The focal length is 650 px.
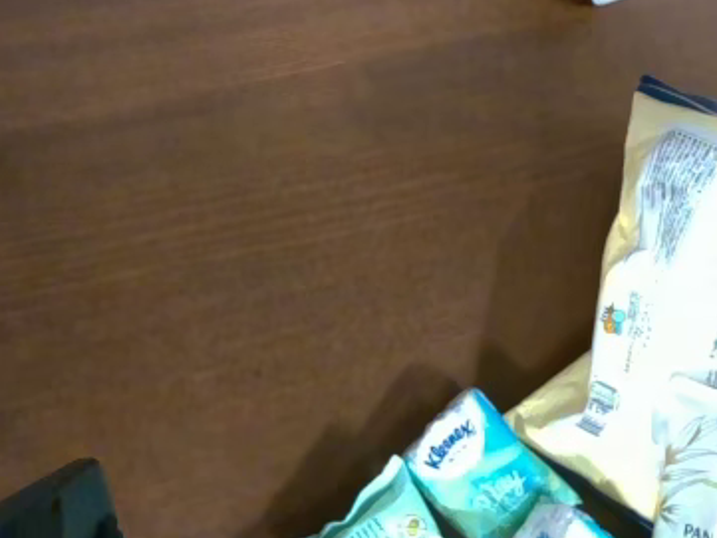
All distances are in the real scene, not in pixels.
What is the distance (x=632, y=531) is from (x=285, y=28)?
34.9 centimetres

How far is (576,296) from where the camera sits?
0.354 metres

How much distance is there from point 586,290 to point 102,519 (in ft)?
1.007

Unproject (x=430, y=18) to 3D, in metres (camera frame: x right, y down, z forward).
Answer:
(0.046, -0.158, 0.403)

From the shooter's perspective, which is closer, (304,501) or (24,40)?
(304,501)

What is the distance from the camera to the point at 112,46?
40.1 cm

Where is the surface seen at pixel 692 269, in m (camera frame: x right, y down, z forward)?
(0.172, 0.000, 0.315)

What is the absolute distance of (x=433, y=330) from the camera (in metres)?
0.352

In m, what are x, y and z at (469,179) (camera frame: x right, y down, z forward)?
(0.066, -0.053, 0.374)

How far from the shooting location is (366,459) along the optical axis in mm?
335

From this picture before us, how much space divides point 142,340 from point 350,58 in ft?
0.665

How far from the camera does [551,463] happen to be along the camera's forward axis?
32.8 cm

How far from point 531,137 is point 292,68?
15.0 centimetres

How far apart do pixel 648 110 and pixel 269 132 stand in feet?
0.700

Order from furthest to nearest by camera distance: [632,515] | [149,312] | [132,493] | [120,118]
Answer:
1. [120,118]
2. [149,312]
3. [132,493]
4. [632,515]

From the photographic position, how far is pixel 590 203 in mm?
369

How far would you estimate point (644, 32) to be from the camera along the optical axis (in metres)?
0.398

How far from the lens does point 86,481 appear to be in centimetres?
9.4

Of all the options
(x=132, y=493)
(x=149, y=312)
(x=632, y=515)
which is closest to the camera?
(x=632, y=515)

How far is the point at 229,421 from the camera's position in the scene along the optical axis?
1.125ft

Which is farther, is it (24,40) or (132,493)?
(24,40)

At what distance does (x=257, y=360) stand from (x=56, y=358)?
103 mm

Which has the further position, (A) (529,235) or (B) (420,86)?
(B) (420,86)
